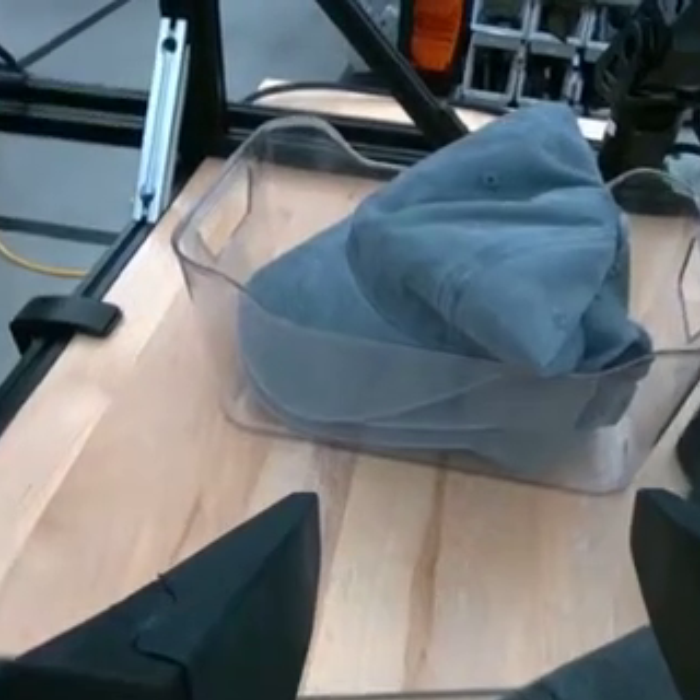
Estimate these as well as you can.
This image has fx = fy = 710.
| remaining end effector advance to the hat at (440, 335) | 19.5 cm |
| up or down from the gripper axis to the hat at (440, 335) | down |
